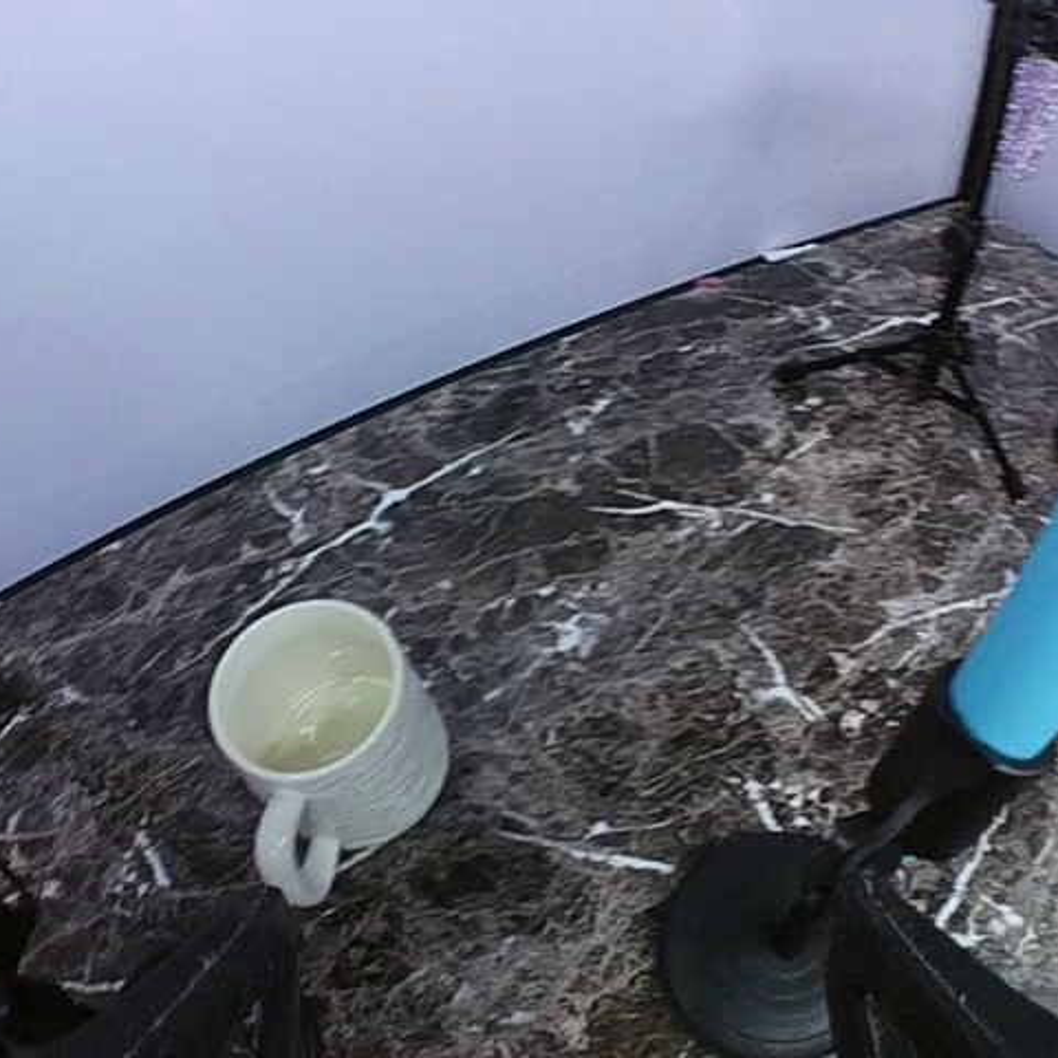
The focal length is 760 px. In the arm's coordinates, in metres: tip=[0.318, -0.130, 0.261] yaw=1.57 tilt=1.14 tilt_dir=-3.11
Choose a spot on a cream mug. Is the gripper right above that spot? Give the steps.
Cream mug: at (327, 721)
Spot straight below the gripper: (596, 1033)
Gap right in the image ≈ -0.134 m
Gap up in the image ≈ 0.153 m
Image right, in the arm's axes = (cos(yaw), sin(yaw)) = (cos(1.57), sin(1.57)) = (0.001, 1.000)
Image up, in the arm's axes = (-sin(yaw), cos(yaw)) = (-1.000, 0.001)
Move = gap right × image right + gap up × image up = -0.134 × (0.001, 1.000) + 0.153 × (-1.000, 0.001) = (-0.153, -0.134) m
New position = tip + move = (0.318, -0.130) + (-0.153, -0.134) = (0.165, -0.264) m
Length of the move = √((-0.153)² + (-0.134)²) = 0.203 m
Lined up (within 0.02 m)? 0.203 ≥ 0.02, so no
